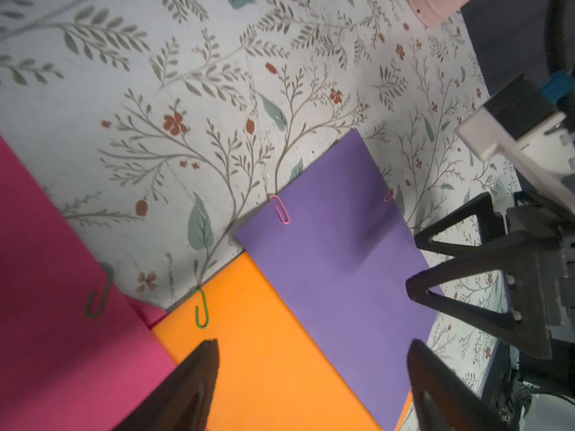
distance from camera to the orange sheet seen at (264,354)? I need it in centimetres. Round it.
Looks like 16 cm.
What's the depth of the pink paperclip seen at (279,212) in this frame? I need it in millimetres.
Looks like 181 mm.
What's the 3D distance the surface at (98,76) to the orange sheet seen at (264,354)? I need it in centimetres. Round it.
Around 18 cm.
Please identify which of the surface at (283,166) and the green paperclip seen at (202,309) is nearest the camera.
The green paperclip seen at (202,309), by the look of it.
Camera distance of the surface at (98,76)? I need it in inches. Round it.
Depth: 6 in.
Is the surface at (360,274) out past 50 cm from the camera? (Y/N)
N
